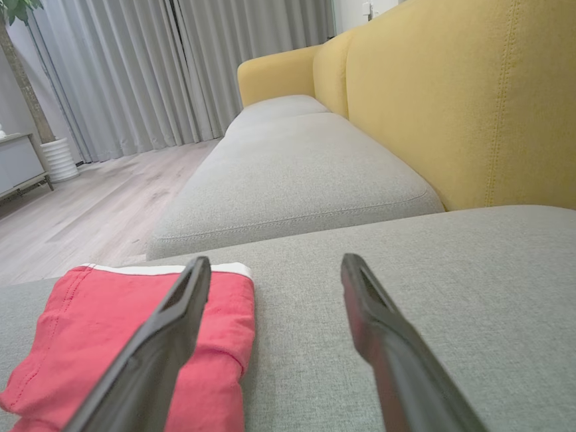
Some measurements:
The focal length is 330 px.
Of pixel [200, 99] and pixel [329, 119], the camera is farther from pixel [200, 99].
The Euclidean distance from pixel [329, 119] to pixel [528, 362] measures 45.6 inches.
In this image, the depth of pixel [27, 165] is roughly 95.1 inches.
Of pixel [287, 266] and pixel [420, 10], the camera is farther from pixel [420, 10].
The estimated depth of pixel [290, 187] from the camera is 25.0 inches.
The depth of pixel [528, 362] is 8.2 inches.
